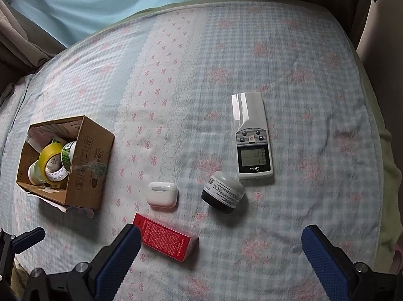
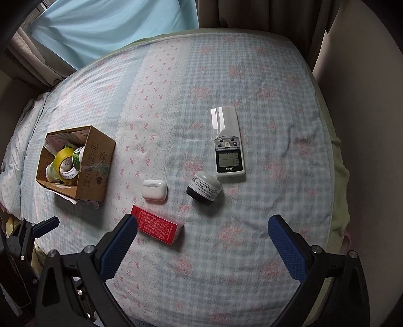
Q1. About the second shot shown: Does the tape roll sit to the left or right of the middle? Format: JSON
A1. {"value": "left"}

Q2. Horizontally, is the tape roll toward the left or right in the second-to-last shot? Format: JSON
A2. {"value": "left"}

